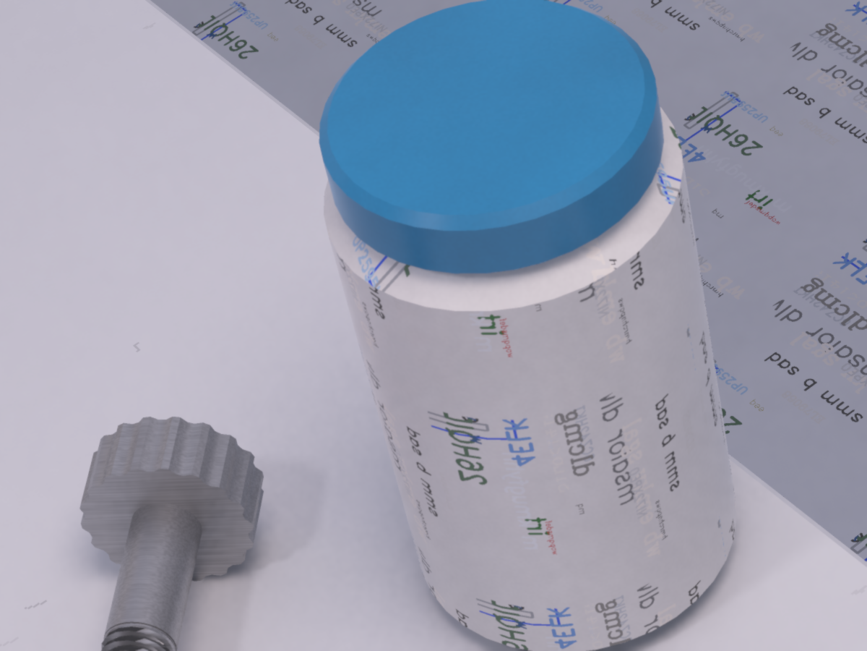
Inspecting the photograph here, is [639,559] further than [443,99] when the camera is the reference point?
Yes

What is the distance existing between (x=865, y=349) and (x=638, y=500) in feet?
4.385

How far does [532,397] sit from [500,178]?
46 mm

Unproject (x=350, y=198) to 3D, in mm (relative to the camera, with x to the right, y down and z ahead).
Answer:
(-15, -23, 536)

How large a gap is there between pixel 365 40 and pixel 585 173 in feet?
5.540

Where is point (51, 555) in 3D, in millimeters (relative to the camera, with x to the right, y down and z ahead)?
(-86, 52, 659)

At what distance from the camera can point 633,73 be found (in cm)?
54.3

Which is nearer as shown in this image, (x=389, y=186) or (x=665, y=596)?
(x=389, y=186)

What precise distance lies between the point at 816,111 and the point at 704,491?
4.897ft

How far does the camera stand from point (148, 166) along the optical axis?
0.746 metres

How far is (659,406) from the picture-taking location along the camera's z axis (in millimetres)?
567

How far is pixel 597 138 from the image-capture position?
1.745ft

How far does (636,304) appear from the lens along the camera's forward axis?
546mm

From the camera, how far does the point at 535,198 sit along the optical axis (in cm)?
52.4

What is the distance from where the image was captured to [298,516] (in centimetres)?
65.4

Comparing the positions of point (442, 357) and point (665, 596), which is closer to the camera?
point (442, 357)

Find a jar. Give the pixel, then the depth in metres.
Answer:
(532,320), 0.536 metres

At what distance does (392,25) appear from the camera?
2.208 m
